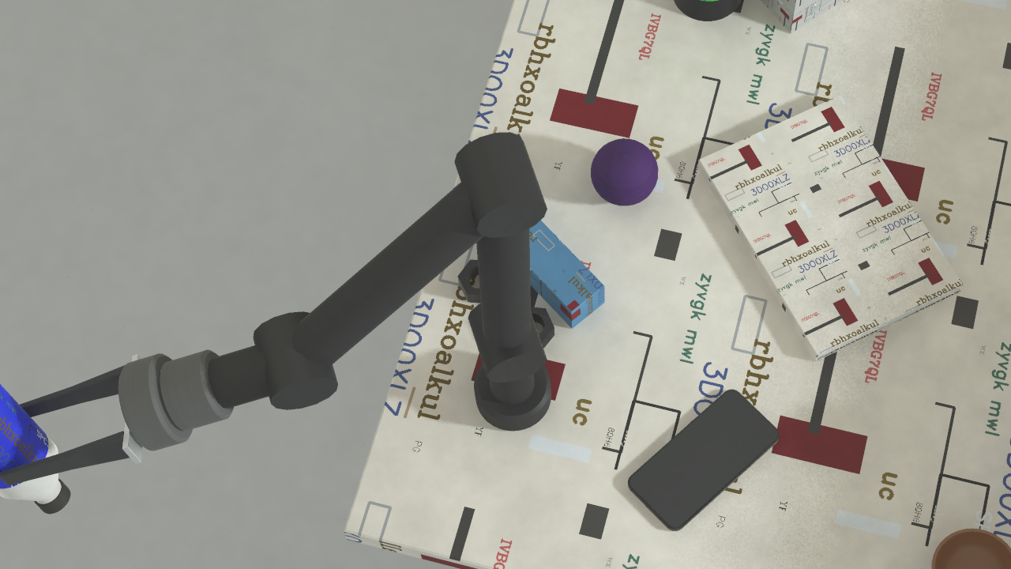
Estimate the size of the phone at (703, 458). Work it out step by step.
Real size ≈ 14.7 cm
Endpoints: (648, 509), (757, 410)
Size in pixels = √((757 - 648)² + (509 - 410)²) = 147 px
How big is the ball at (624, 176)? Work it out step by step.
Real size ≈ 6.8 cm
Endpoints: (624, 138), (624, 205)
Size in pixels = 205 - 138 = 67 px
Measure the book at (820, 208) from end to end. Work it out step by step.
Real size ≈ 24.7 cm
Endpoints: (771, 127), (890, 325)
Size in pixels = √((890 - 771)² + (325 - 127)²) = 231 px
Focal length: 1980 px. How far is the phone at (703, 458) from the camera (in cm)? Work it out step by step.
Distance from the camera = focal length · real size / size in pixels = 1980 · 14.7 / 147 = 198.0 cm
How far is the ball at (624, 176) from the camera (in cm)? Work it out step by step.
Distance from the camera = focal length · real size / size in pixels = 1980 · 6.8 / 67 = 201.0 cm
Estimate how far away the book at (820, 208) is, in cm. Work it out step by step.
Distance from the camera = focal length · real size / size in pixels = 1980 · 24.7 / 231 = 211.7 cm
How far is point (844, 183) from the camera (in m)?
2.026
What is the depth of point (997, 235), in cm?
201.4
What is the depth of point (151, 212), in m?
2.791
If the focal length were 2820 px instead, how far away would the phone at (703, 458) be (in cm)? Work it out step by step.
Distance from the camera = focal length · real size / size in pixels = 2820 · 14.7 / 147 = 282.0 cm
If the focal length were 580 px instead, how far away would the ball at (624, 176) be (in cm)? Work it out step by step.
Distance from the camera = focal length · real size / size in pixels = 580 · 6.8 / 67 = 58.9 cm
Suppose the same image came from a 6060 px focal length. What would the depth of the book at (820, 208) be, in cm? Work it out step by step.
Distance from the camera = focal length · real size / size in pixels = 6060 · 24.7 / 231 = 648.0 cm
